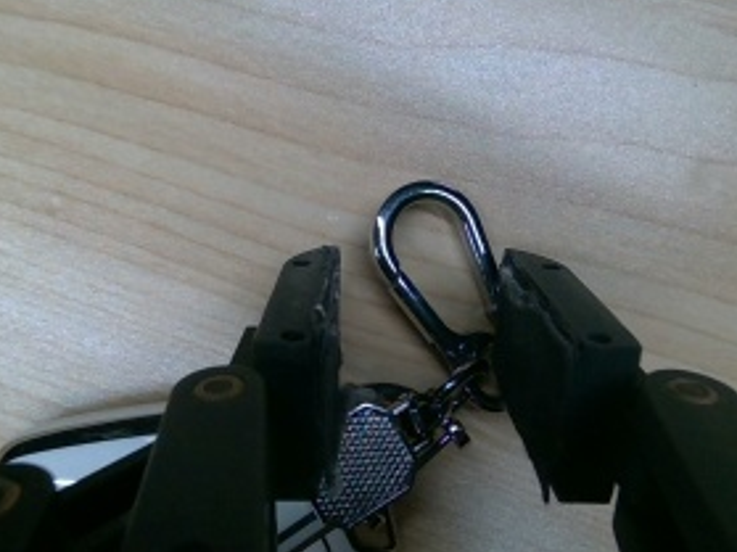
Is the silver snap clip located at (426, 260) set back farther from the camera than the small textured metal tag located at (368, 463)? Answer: Yes.
